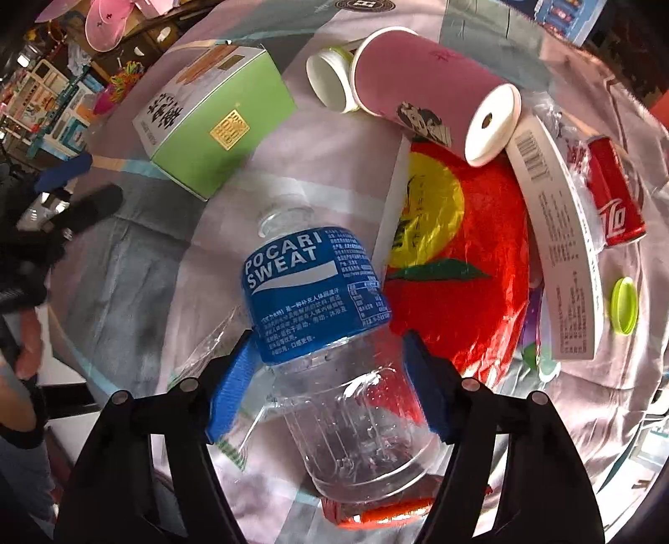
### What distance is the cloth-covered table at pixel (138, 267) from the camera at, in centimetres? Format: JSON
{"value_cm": 17.4}

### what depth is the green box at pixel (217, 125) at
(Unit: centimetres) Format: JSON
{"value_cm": 12.7}

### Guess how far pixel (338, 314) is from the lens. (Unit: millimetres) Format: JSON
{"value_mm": 92}

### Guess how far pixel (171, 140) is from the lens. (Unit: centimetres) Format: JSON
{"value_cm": 11.2}

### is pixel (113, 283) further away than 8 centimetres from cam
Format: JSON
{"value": true}

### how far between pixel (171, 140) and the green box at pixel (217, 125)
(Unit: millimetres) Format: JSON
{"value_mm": 30}

